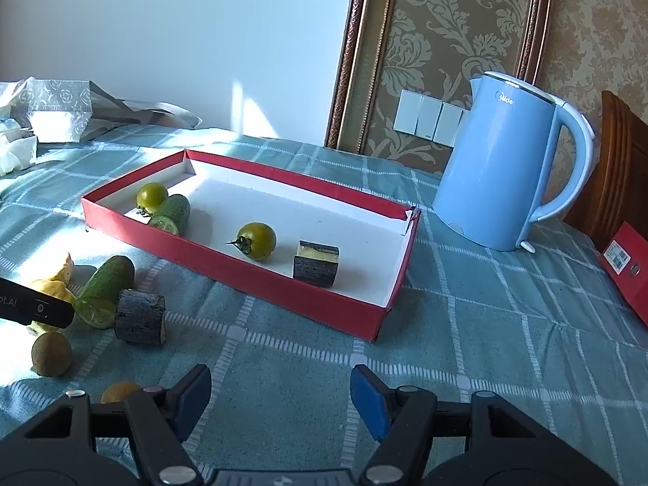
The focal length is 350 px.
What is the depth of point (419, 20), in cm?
49.6
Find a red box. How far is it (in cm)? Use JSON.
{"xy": [348, 212], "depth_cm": 40.1}
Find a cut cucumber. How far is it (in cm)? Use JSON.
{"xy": [97, 299], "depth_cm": 22.2}
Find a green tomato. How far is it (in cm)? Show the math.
Position in the image: (257, 240)
Edges: (240, 228), (272, 252)
Span in pixels = sqrt((272 - 240)^2 + (252 - 228)^2) = 40 px
Physical span: about 3.5 cm
Depth = focal length * physical span / span in pixels = 350 * 3.5 / 40 = 30.6 cm
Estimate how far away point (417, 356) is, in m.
0.26
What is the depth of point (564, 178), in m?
0.63
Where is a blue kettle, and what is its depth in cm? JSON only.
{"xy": [495, 178], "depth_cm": 38.5}
